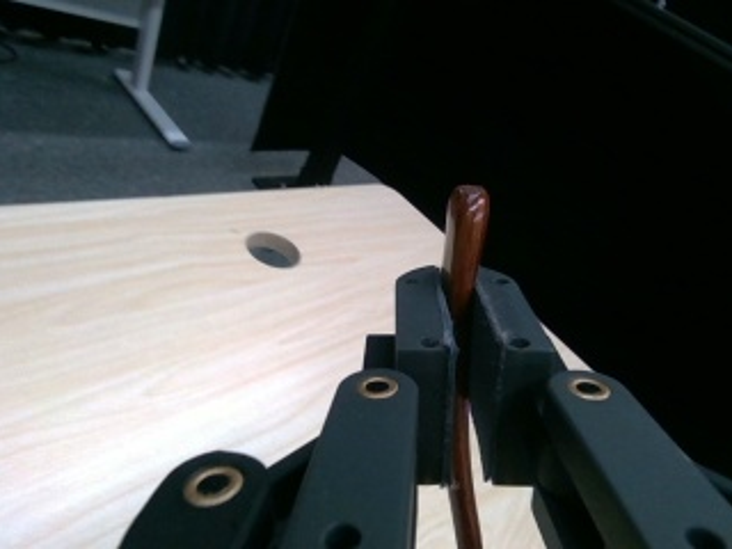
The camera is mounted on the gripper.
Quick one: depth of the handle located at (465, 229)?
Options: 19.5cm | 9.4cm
9.4cm
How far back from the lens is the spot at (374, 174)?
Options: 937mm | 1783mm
1783mm
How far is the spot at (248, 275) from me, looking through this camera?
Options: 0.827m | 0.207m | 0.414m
0.414m
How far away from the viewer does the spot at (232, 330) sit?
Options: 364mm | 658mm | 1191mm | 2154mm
364mm
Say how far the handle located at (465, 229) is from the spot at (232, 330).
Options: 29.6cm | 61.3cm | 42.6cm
29.6cm
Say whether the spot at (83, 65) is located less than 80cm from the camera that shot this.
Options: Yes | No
No
